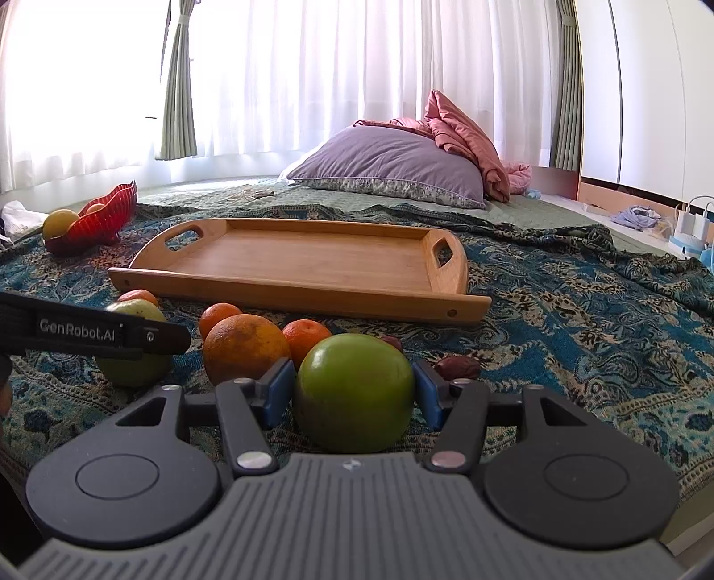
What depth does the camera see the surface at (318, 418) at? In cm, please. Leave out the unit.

12

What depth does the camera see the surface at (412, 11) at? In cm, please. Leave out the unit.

134

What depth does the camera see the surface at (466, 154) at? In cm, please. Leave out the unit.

102

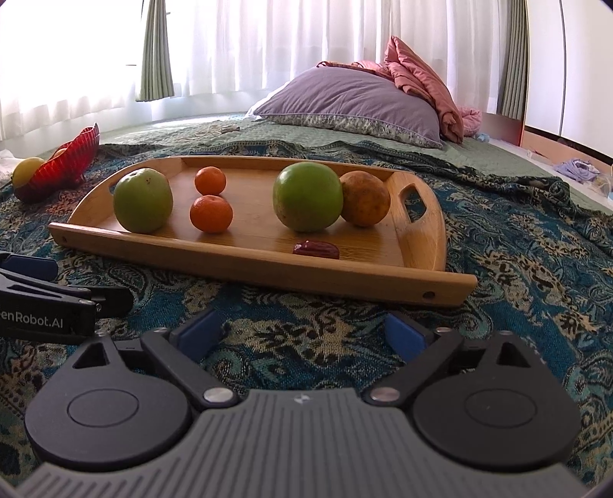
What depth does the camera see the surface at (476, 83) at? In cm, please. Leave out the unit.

127

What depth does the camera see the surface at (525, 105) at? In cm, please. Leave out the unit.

114

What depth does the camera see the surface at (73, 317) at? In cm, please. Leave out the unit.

9

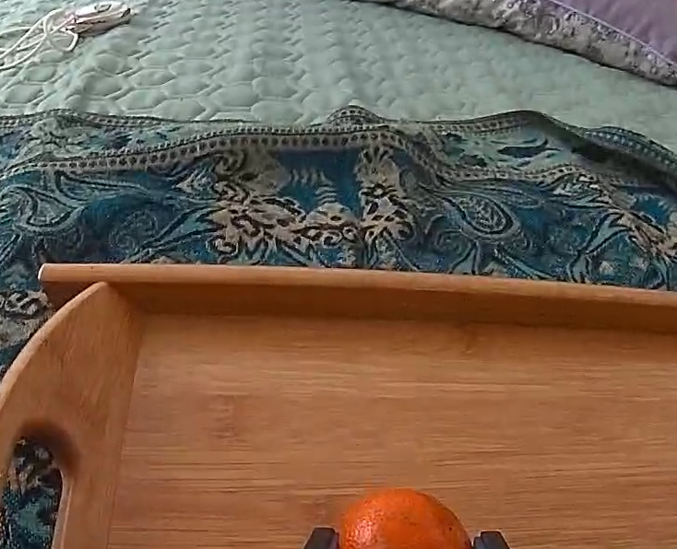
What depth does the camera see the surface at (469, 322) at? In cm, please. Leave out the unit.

27

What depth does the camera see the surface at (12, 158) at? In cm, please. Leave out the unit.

38

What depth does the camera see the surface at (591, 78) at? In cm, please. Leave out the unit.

64

